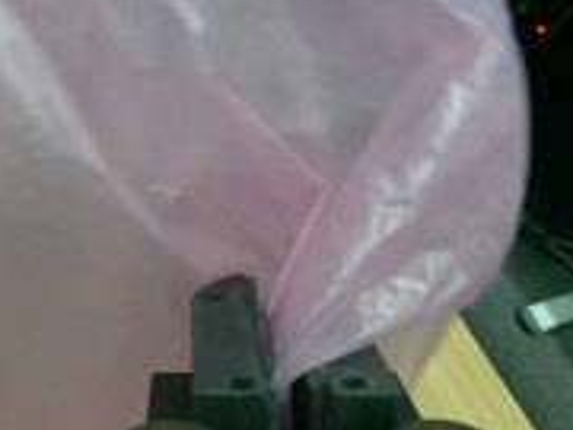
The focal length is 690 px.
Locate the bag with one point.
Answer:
(11, 218)

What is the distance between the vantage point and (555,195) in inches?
72.55

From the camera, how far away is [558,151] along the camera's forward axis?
1878mm

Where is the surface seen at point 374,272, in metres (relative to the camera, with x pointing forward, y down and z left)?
(0.102, 0.008, -0.012)

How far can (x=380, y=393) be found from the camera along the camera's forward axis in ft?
0.26

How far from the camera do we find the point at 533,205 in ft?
6.27

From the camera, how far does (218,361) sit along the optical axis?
3.28 inches

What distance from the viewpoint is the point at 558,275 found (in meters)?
1.91

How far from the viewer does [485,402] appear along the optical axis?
1.502ft

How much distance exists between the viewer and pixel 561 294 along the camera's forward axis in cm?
186.1

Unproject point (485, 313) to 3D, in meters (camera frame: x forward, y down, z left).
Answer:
(1.650, 0.232, -0.455)
